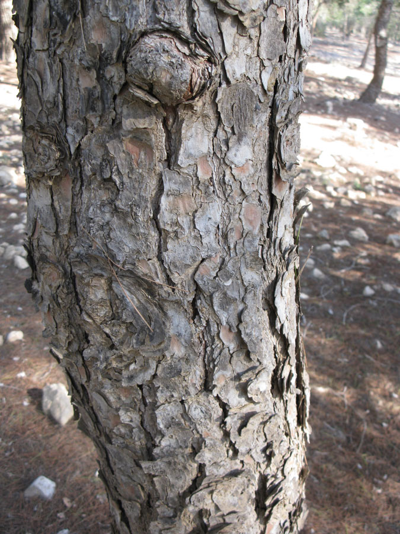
**Determine whether the white rock at (57, 403) is narrower than 2.1 in.**
No

**Determine whether the knot on trunk at (168, 69) is narrower than 1.8 in.**
No

**Give the true size of the small twig on bark at (119, 281) along its longest axis.**
About 5.7 in.

